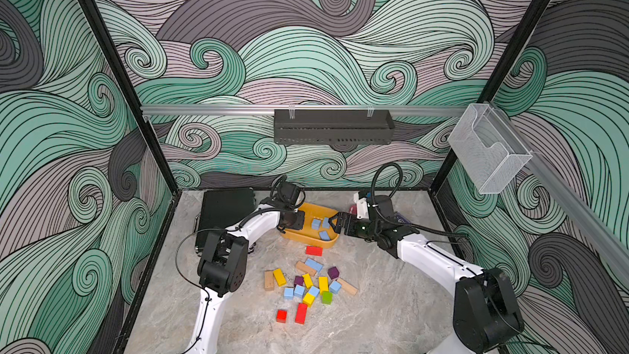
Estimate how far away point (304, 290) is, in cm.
90.5
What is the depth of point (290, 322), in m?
0.861
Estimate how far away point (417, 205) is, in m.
1.187
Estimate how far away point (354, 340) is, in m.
0.829
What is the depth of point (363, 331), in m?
0.843
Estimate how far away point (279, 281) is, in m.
0.931
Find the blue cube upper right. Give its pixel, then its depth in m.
(335, 286), 0.912 m
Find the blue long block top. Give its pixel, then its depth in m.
(314, 264), 0.980 m
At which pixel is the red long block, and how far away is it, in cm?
(300, 313), 87.6 cm
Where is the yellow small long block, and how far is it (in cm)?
(308, 281), 94.0 cm
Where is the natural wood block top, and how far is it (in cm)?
(301, 265), 98.3 cm
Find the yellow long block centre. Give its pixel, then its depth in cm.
(323, 283), 93.7 cm
